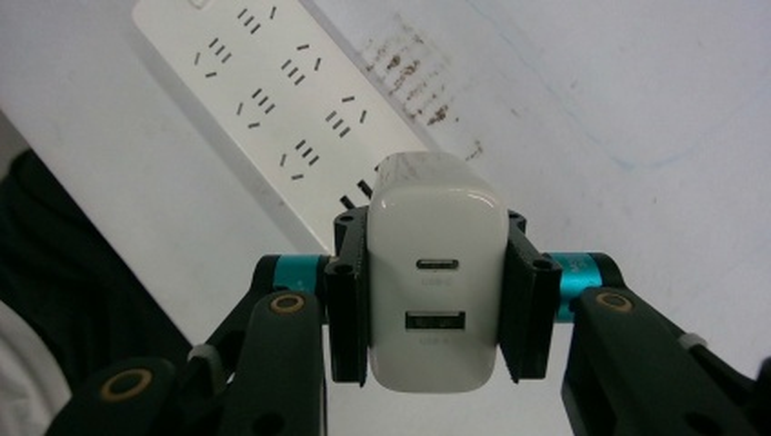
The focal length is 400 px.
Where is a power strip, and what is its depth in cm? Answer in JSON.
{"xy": [311, 124], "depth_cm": 23.5}
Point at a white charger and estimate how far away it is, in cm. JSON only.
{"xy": [437, 217], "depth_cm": 8.6}
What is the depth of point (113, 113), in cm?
28.2
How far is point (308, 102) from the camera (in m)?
0.235
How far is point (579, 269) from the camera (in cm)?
8.8
